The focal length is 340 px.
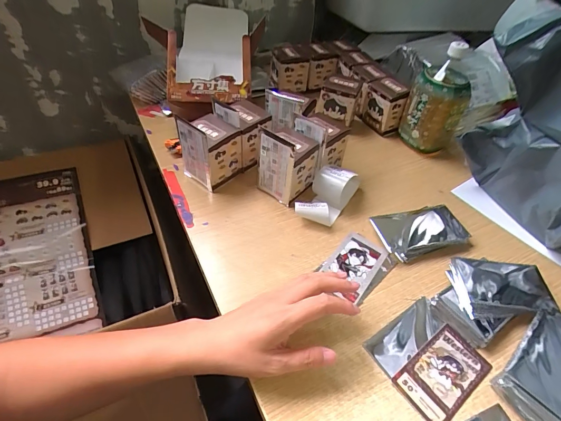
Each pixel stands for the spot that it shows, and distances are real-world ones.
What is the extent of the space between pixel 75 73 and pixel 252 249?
2.713ft

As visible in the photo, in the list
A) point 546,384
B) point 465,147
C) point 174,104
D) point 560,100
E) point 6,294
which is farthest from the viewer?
point 6,294

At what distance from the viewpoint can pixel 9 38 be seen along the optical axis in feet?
2.781

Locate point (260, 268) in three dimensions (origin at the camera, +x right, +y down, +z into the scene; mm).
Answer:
(-29, 81, 481)

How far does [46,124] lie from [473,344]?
118.9 centimetres

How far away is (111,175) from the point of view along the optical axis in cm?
101.7

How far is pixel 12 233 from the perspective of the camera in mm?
886

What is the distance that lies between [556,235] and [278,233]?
1.375 ft

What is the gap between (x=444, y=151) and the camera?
71.8 centimetres

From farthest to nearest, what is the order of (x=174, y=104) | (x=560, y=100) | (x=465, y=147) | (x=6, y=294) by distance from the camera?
1. (x=6, y=294)
2. (x=174, y=104)
3. (x=465, y=147)
4. (x=560, y=100)

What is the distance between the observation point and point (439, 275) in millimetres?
494

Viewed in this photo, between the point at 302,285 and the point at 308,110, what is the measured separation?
0.355 m

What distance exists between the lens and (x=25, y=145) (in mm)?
1023

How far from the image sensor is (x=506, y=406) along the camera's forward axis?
37.6 cm

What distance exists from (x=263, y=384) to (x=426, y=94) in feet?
1.861

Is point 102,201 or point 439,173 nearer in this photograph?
point 439,173

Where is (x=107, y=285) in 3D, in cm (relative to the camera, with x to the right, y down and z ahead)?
(-48.9, 21.1, 96.3)

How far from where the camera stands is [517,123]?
21.15 inches

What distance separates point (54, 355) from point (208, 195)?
305mm

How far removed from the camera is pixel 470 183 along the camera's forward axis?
0.655m

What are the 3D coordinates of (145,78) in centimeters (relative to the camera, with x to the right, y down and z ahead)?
(-30.4, -29.5, 76.7)

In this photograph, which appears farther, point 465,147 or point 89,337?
point 465,147

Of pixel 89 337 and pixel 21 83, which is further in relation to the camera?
pixel 21 83
